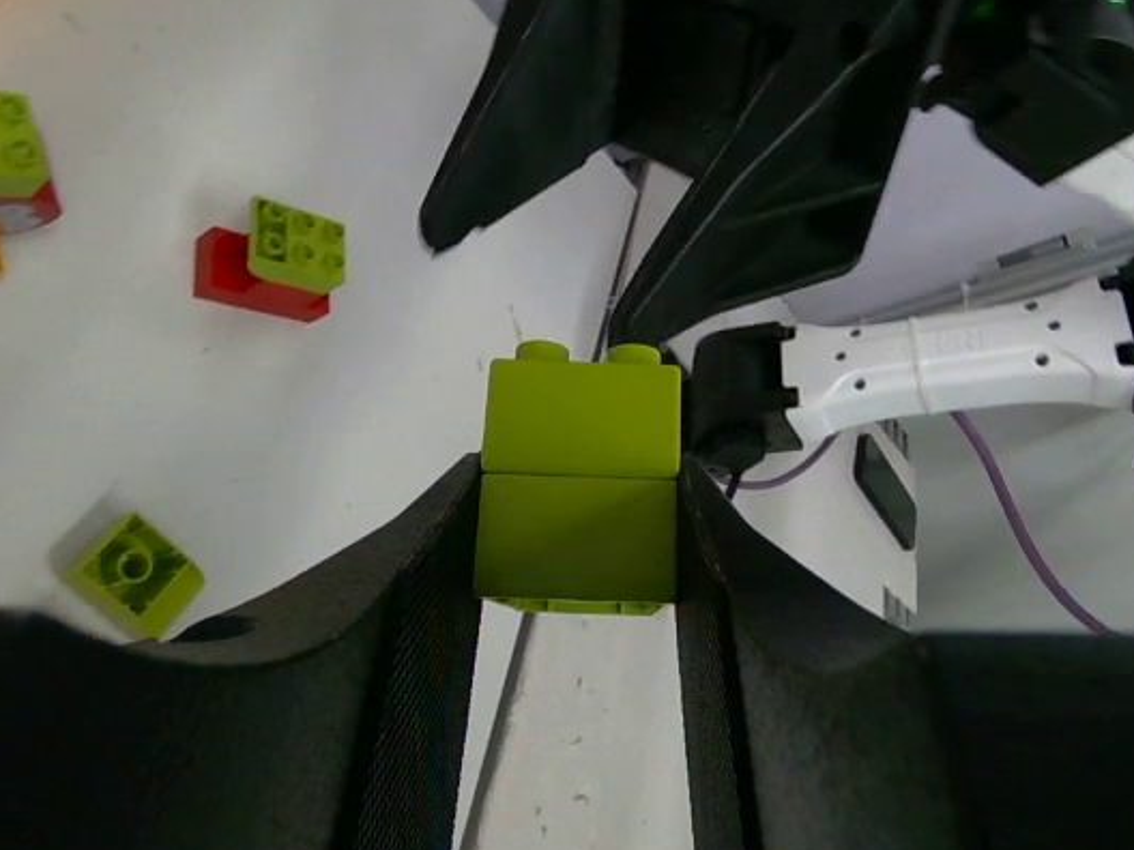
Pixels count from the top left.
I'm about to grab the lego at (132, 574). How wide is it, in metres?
approx. 0.046 metres
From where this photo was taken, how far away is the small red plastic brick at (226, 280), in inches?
approx. 15.8 inches
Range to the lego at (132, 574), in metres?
approx. 0.341 metres
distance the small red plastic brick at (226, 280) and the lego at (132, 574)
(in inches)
approx. 5.5 inches
